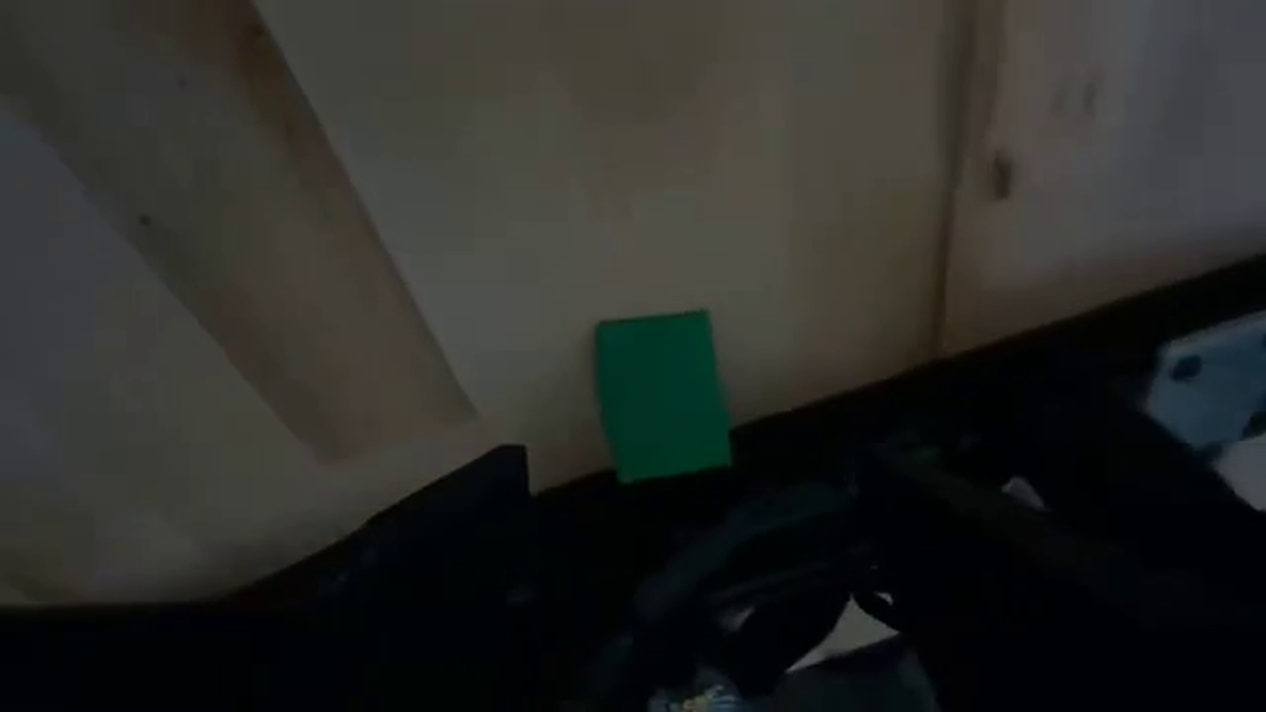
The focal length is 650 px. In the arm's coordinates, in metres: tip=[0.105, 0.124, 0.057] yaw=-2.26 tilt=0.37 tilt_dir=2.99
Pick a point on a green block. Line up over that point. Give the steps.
Green block: pixel (663, 398)
Going straight down, the gripper lands at: (630, 271)
Gap right in the image ≈ 0.006 m
Gap up in the image ≈ -0.030 m
Image right, in the arm's axes = (cos(yaw), sin(yaw)) = (cos(-2.26), sin(-2.26)) = (-0.636, -0.772)
Image up, in the arm's axes = (-sin(yaw), cos(yaw)) = (0.772, -0.636)
Move = gap right × image right + gap up × image up = 0.006 × (-0.636, -0.772) + (-0.030) × (0.772, -0.636) = (-0.027, 0.014) m
Target = tip + move = (0.105, 0.124) + (-0.027, 0.014) = (0.078, 0.138) m
Distance to move = √((-0.027)² + 0.014²) = 0.030 m
Already lined up (within 0.02 m)? 0.030 ≥ 0.02, so no
